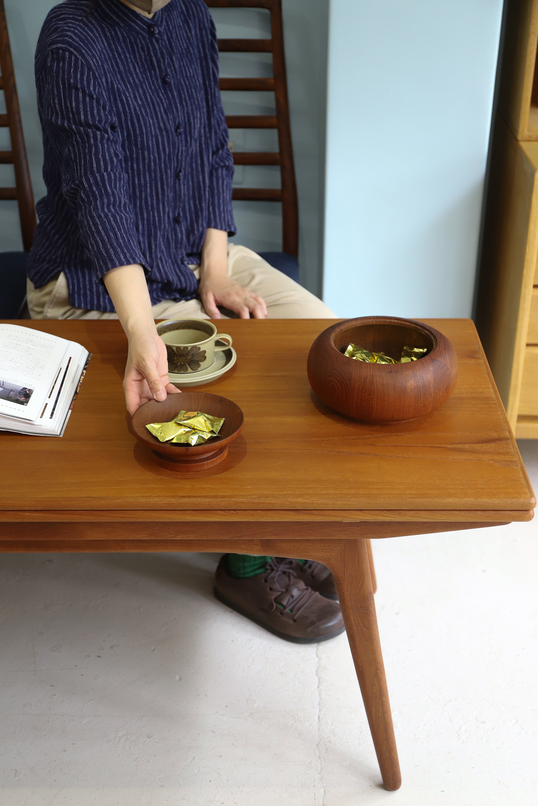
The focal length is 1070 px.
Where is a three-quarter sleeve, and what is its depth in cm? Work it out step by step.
Position in the image: (89, 161)
Opposite edges: (57, 48), (118, 264)
Size in pixels = sqrt((118 - 57)^2 + (264 - 48)^2) = 224 px
True size: about 39.6 cm
Depth = focal length * true size / size in pixels = 1070 * 39.6 / 224 = 189.2 cm
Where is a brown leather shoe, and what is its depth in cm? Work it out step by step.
Position in the image: (280, 603)
Opposite edges: (215, 574), (343, 630)
Size in pixels = sqrt((343 - 215)^2 + (630 - 574)^2) = 140 px
True size: about 25.9 cm
Depth = focal length * true size / size in pixels = 1070 * 25.9 / 140 = 197.9 cm
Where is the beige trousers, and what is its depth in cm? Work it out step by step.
Position in the image: (238, 268)
Opposite edges: (27, 300), (320, 300)
Size in pixels = 320 - 27 = 293 px
True size: about 59.3 cm
Depth = focal length * true size / size in pixels = 1070 * 59.3 / 293 = 216.6 cm
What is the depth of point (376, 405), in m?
1.58
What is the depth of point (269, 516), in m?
1.49
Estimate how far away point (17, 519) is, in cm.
149.6
